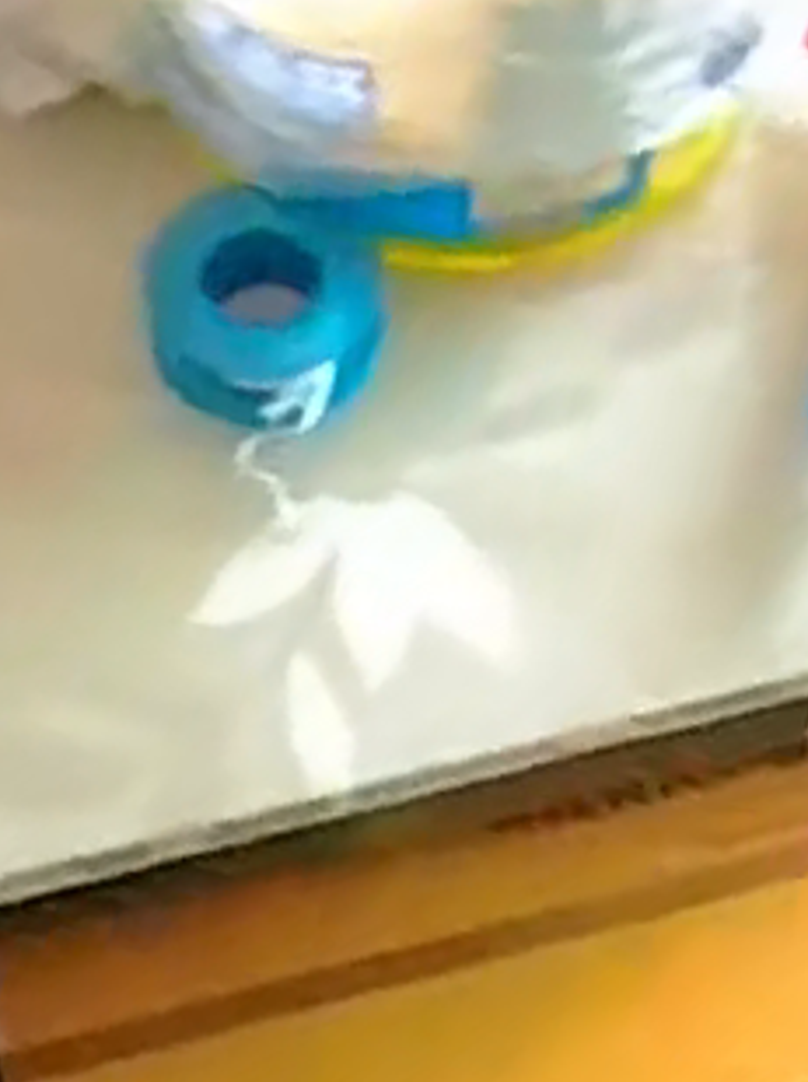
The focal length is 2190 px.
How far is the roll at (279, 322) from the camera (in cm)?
48.8
